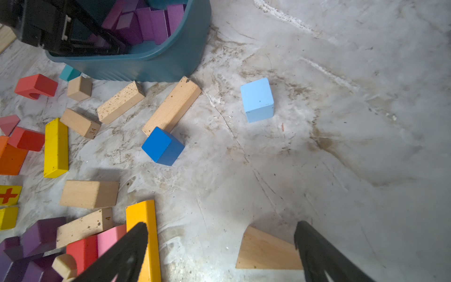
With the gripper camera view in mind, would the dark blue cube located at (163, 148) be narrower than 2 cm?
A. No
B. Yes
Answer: A. No
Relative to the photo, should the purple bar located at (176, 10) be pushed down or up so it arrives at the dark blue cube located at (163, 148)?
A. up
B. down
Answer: B. down
